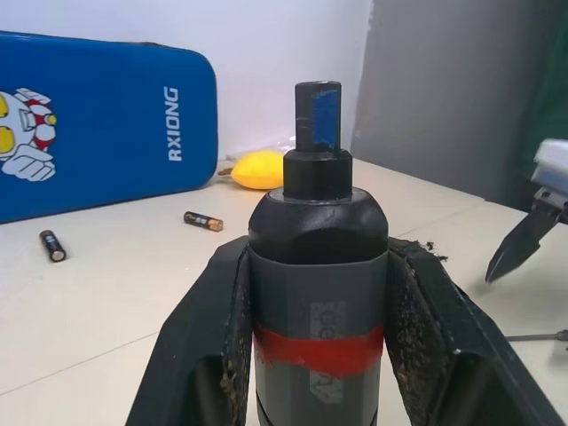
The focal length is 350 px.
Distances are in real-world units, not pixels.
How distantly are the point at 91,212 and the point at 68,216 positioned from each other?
25 mm

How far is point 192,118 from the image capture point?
1.597 ft

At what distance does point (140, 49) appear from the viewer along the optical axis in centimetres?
42.0

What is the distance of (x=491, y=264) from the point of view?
0.288 metres

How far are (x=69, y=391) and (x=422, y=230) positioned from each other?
15.99 inches

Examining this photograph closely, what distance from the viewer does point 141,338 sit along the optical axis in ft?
0.804

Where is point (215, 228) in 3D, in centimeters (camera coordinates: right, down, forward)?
(-7.9, 1.8, 40.8)

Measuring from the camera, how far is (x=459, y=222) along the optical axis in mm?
490

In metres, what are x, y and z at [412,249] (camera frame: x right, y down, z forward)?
(0.029, 0.008, 0.079)

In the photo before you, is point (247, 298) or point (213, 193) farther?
point (213, 193)

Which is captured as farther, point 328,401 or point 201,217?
point 201,217

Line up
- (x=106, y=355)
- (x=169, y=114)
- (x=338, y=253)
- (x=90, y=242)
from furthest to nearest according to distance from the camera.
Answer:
(x=169, y=114)
(x=90, y=242)
(x=106, y=355)
(x=338, y=253)

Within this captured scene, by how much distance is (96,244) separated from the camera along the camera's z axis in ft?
1.176

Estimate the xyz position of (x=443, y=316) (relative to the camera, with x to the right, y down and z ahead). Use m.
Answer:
(0.029, 0.019, 0.062)

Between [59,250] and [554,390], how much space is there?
407 millimetres

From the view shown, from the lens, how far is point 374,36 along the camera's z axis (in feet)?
2.720

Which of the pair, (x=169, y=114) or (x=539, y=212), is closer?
(x=539, y=212)

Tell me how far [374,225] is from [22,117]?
422 millimetres

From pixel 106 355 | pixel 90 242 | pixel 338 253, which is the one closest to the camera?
pixel 338 253

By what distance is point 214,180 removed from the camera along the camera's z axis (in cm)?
58.3

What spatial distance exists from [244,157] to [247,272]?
488mm

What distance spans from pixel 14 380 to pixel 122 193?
28.7 cm

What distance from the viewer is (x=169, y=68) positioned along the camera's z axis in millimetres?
446
